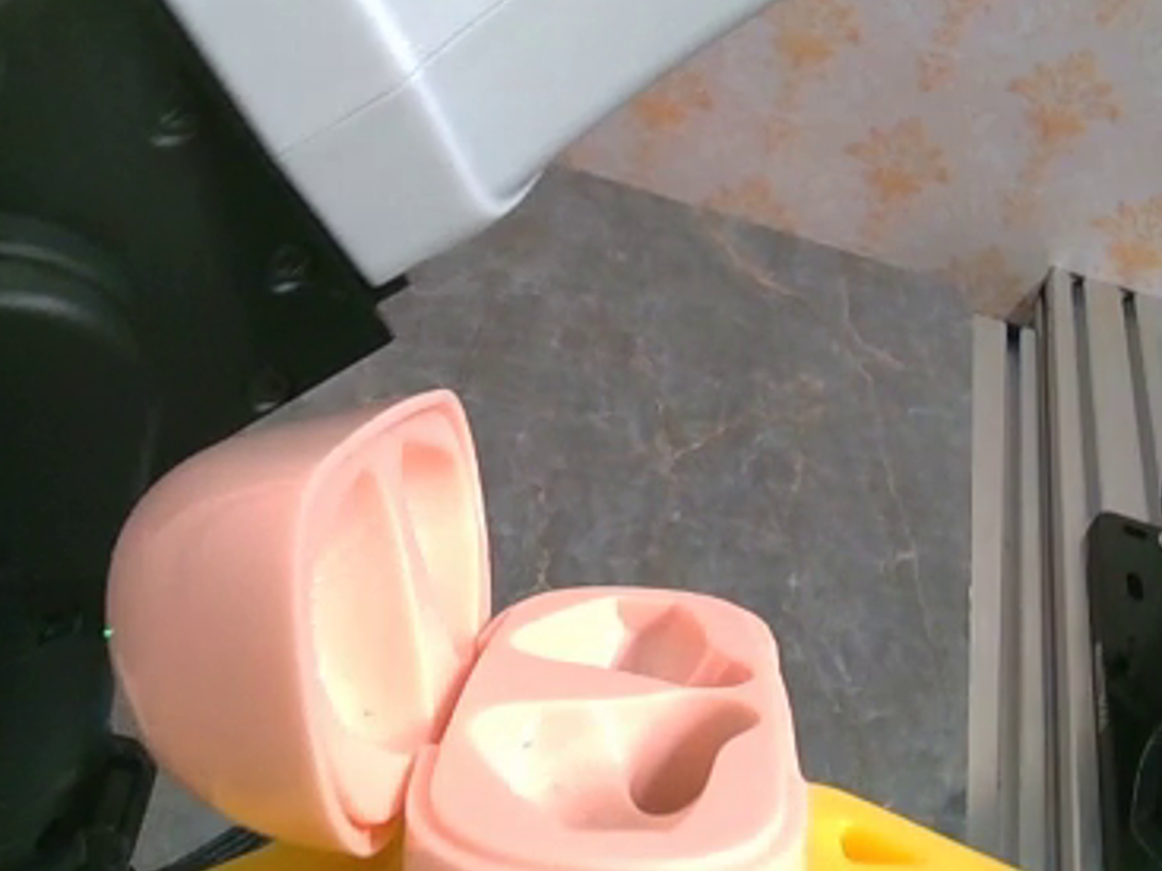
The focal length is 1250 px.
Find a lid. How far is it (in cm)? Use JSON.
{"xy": [299, 593], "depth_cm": 5.5}
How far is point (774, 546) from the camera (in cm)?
50.2
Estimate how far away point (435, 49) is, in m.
0.128
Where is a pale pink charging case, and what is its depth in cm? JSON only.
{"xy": [581, 758], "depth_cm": 7.0}
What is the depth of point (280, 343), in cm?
14.0
